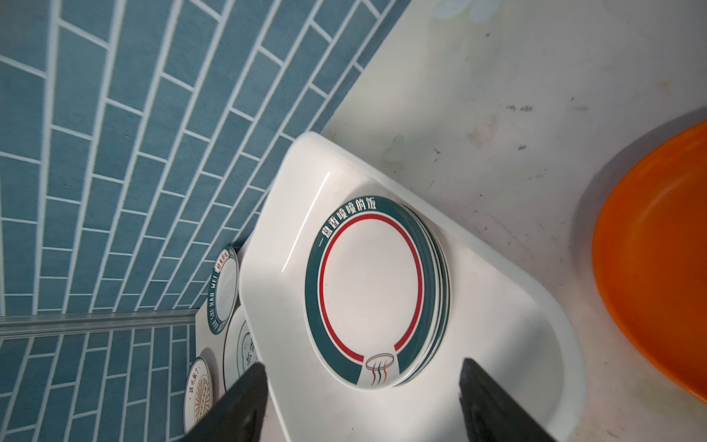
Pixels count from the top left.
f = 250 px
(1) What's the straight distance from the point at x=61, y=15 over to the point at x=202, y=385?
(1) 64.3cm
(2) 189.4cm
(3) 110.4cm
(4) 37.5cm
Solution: 1
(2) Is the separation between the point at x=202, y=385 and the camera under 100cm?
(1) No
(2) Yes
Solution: 2
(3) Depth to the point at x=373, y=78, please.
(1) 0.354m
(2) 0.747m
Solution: 1
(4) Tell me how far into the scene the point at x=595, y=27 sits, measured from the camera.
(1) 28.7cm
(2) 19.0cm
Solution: 2
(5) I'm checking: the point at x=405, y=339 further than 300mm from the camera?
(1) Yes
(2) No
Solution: 2
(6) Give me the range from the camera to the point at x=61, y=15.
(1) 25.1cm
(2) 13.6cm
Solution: 1
